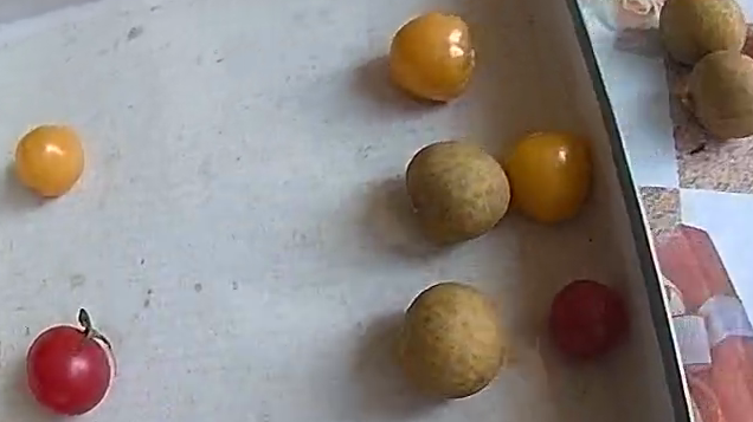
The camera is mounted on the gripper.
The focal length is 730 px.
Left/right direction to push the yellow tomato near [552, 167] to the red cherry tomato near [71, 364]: left.
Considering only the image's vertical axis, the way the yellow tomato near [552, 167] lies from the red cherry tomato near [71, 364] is up.
